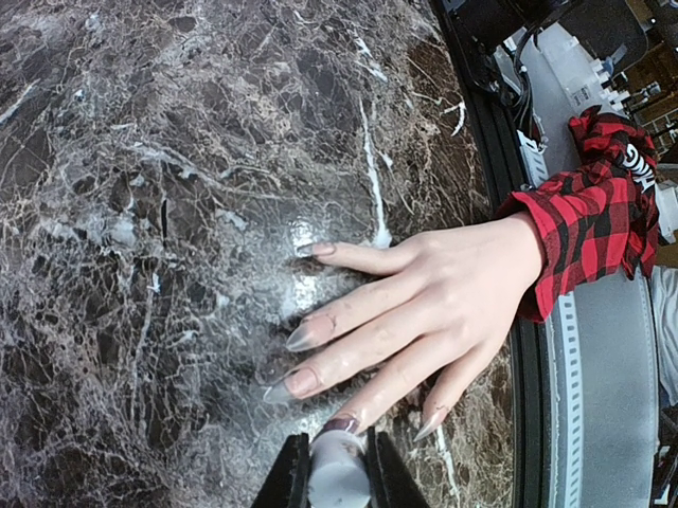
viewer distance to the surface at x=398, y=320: 15.9 cm
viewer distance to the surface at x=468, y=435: 19.7 cm
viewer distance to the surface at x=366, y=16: 26.4 cm
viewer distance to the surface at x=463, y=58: 31.1 cm
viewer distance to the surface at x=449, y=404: 17.0 cm
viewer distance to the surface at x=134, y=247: 13.6 cm
